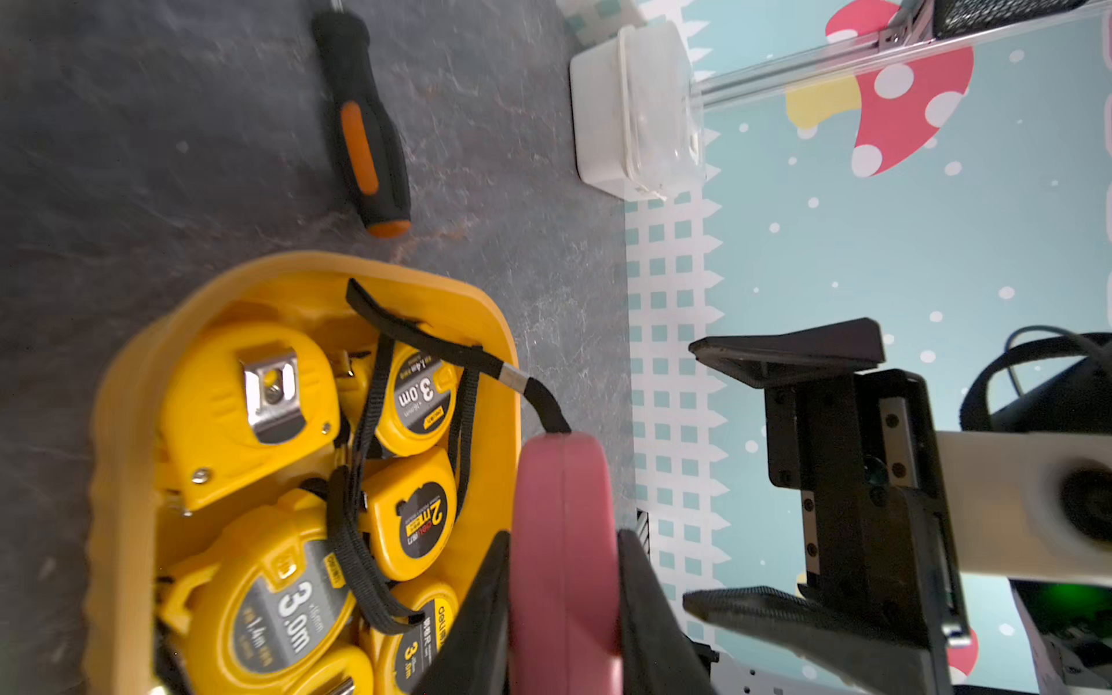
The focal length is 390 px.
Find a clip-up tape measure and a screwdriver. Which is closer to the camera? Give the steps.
Clip-up tape measure: pixel (268, 611), depth ≈ 13.7 cm
Screwdriver: pixel (368, 143), depth ≈ 18.7 cm
Depths: 13.7 < 18.7
Closer to the camera: clip-up tape measure
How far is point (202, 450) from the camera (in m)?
0.126
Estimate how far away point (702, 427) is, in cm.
71.5
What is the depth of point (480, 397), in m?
0.234
